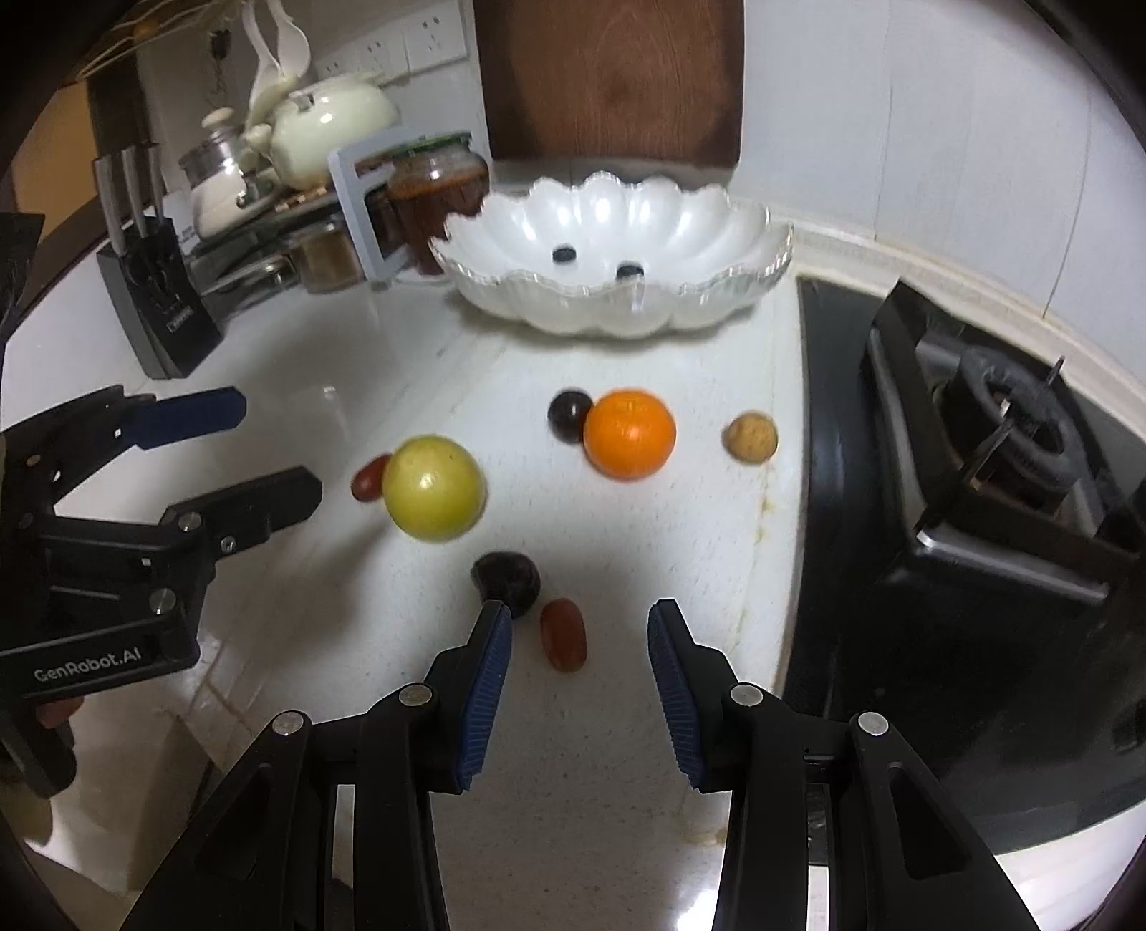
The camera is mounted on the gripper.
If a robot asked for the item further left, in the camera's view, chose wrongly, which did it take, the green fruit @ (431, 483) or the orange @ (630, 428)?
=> the orange
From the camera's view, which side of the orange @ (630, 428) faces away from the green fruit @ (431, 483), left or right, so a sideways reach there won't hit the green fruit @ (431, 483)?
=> right
